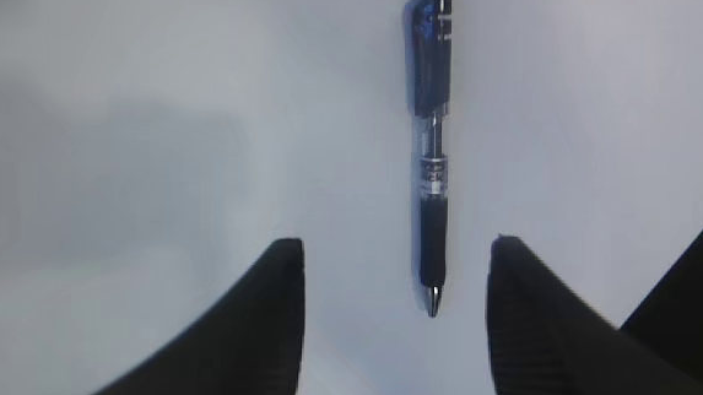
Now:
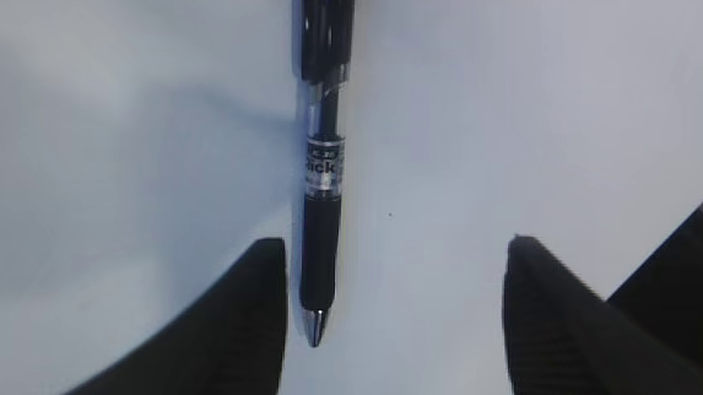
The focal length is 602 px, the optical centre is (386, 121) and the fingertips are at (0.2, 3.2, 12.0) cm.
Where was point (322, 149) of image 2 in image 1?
[432, 164]
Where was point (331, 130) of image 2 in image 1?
[438, 150]
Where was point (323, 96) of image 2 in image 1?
[431, 126]
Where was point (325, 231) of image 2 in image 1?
[437, 224]
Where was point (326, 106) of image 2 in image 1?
[434, 133]
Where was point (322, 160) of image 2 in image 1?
[433, 172]
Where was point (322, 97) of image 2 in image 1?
[430, 127]
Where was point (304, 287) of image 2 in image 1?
[423, 269]
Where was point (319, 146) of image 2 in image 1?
[430, 162]
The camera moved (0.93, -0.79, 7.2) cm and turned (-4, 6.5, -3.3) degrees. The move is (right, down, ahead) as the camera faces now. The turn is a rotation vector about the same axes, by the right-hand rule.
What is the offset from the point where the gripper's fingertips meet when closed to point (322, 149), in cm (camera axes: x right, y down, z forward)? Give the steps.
In image 1: (432, 164)
Lens distortion: small
Without the rotation = (432, 164) rotated by (4, -6.5, 3.3) degrees = (362, 122)
Disparity in x = 362 - 322 = 40 px
Pixels from centre = 362 - 386 = -24 px
Depth = (focal length * move right - pixels from centre * move ahead) / disparity = (602 * 0.93 - (-24) * 7.2) / 40 = (559.86 - (-172.8)) / 40 = 732.66 / 40 = 18.3 cm
Right of the camera = (x - centre x) * depth / focal length = (322 - 386) * 18.3 / 602 = -1.9 cm
Down from the camera = (y - centre y) * depth / focal length = (149 - 121) * 18.3 / 602 = 0.9 cm
From the fingertips = (right, down, depth) - fingertips = (-1.9, 0.9, 18.3) - (0.2, 3.2, 12.0) = (-2.1, -2.3, 6.3) cm
Between the fingers? no
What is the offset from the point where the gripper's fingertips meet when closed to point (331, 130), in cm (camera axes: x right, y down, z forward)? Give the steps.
In image 1: (438, 150)
Lens distortion: small
Without the rotation = (438, 150) rotated by (4, -6.5, 3.3) degrees = (369, 109)
Disparity in x = 369 - 331 = 38 px
Pixels from centre = 369 - 386 = -17 px
Depth = (focal length * move right - pixels from centre * move ahead) / disparity = (602 * 0.93 - (-17) * 7.2) / 38 = (559.86 - (-122.4)) / 38 = 682.26 / 38 = 18.0 cm
Right of the camera = (x - centre x) * depth / focal length = (331 - 386) * 18.0 / 602 = -1.6 cm
Down from the camera = (y - centre y) * depth / focal length = (130 - 121) * 18.0 / 602 = 0.3 cm
From the fingertips = (right, down, depth) - fingertips = (-1.6, 0.3, 18.0) - (0.2, 3.2, 12.0) = (-1.8, -2.9, 6.0) cm
Between the fingers? no
